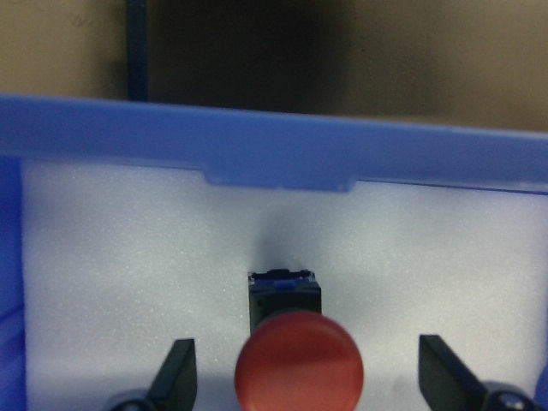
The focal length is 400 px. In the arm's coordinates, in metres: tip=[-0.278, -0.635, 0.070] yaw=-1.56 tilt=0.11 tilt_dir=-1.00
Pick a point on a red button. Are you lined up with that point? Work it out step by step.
Red button: pixel (300, 363)
Spot straight below the gripper: (305, 348)
Gap right in the image ~ -0.006 m
Gap up in the image ~ 0.007 m, after correcting for the viewing angle (in raw pixels, the point is below the landing spot)
Image right, in the arm's axes = (cos(yaw), sin(yaw)) = (cos(-1.56), sin(-1.56)) = (0.011, -1.000)
Image up, in the arm's axes = (-sin(yaw), cos(yaw)) = (1.000, 0.011)
Move = gap right * image right + gap up * image up = -0.006 * (0.011, -1.000) + 0.007 * (1.000, 0.011) = (0.007, 0.006) m
New position = tip + move = (-0.278, -0.635) + (0.007, 0.006) = (-0.271, -0.629) m
Length of the move = sqrt(0.007**2 + 0.006**2) = 0.009 m
Lined up (within 0.02 m)? 0.009 < 0.02, so yes
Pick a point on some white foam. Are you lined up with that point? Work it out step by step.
White foam: pixel (141, 254)
Spot straight below the gripper: (305, 348)
Gap right in the image ~ -0.072 m
Gap up in the image ~ 0.034 m
Image right, in the arm's axes = (cos(yaw), sin(yaw)) = (cos(-1.56), sin(-1.56)) = (0.011, -1.000)
Image up, in the arm's axes = (-sin(yaw), cos(yaw)) = (1.000, 0.011)
Move = gap right * image right + gap up * image up = -0.072 * (0.011, -1.000) + 0.034 * (1.000, 0.011) = (0.033, 0.072) m
New position = tip + move = (-0.278, -0.635) + (0.033, 0.072) = (-0.245, -0.563) m
Length of the move = sqrt(0.033**2 + 0.072**2) = 0.079 m
Lined up (within 0.02 m)? 0.079 >= 0.02, so no
